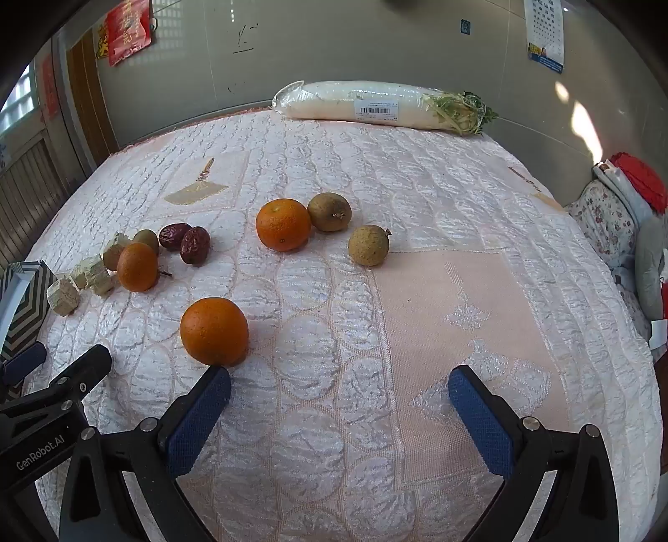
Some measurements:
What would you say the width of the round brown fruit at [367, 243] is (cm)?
2.3
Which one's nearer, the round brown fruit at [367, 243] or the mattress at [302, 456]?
mattress
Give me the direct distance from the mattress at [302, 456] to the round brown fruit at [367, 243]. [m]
0.110
